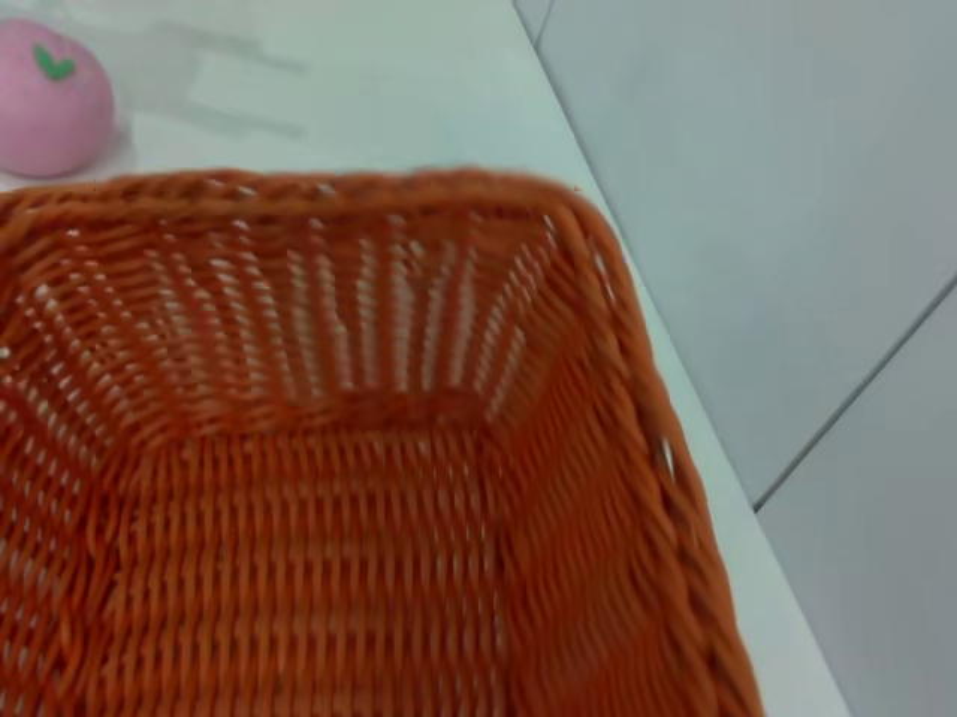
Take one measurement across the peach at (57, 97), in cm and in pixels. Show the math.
Physical size ~ 6.2 cm
Edge pixels: (57, 32), (57, 175)
Size in the image = 175 - 32 = 143 px
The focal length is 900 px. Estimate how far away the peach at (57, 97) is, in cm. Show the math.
Distance from the camera = focal length * physical size / size in the image = 900 * 6.2 / 143 = 39.0 cm
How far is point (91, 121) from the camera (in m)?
0.412
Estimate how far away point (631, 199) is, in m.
0.508
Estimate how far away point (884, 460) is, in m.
0.329
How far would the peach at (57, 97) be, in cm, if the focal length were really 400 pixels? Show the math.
Distance from the camera = focal length * physical size / size in the image = 400 * 6.2 / 143 = 17.3 cm
